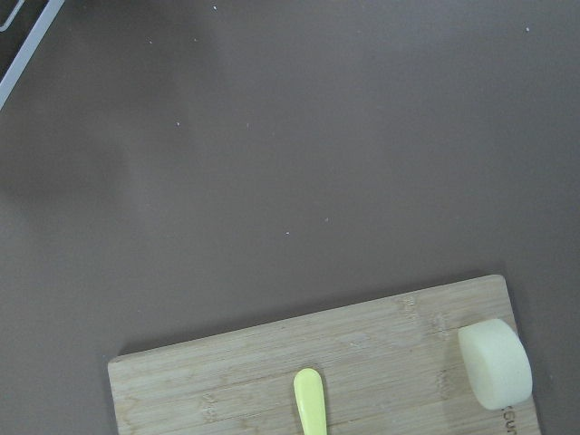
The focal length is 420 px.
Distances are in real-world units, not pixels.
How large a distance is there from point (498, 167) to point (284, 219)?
197 mm

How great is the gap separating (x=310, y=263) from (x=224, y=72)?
183 mm

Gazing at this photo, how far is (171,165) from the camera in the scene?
0.360 m

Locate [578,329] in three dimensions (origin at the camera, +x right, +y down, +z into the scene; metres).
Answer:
(0.249, 0.095, 0.362)

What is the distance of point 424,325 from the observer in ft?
1.114

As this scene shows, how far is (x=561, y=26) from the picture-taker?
38.7cm

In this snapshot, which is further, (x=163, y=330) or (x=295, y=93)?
(x=295, y=93)

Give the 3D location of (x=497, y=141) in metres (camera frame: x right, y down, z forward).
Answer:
(0.186, -0.069, 0.376)

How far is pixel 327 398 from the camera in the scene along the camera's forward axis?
33.0 centimetres

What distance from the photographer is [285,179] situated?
0.363 metres

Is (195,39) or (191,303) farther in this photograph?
(195,39)

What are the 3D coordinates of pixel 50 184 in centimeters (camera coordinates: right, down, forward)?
(-20.1, -2.9, 35.3)

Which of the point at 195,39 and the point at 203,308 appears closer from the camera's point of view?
the point at 203,308

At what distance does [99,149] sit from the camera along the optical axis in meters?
0.358

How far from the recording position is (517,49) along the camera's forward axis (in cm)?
38.4

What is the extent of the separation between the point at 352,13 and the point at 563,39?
0.648 feet

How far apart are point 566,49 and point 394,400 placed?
350 millimetres

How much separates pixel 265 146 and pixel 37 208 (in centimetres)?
19.8

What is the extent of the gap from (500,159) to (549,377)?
19.2 centimetres

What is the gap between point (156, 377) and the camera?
327 mm

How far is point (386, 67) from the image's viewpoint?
14.84 inches
